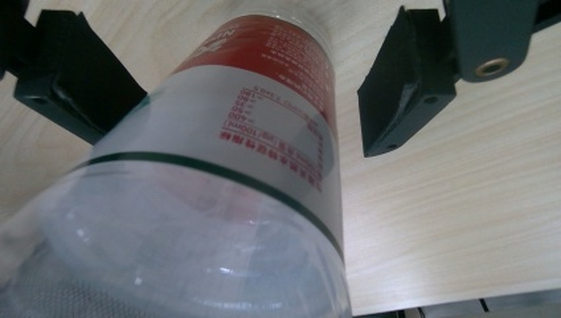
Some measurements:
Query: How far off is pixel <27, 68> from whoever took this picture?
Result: 6.6 centimeters
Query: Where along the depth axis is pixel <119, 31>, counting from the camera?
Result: 15.9 centimeters
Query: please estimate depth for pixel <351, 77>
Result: 16.1 centimeters
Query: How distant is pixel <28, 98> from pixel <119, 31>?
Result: 11.4 centimeters
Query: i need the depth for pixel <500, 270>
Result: 26.3 centimeters
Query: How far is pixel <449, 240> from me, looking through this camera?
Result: 24.3 centimeters
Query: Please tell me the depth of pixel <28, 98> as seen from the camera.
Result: 6.5 centimeters
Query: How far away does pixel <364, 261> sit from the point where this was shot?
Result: 27.8 centimeters
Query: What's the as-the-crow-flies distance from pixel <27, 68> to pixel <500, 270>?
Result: 35.1 centimeters
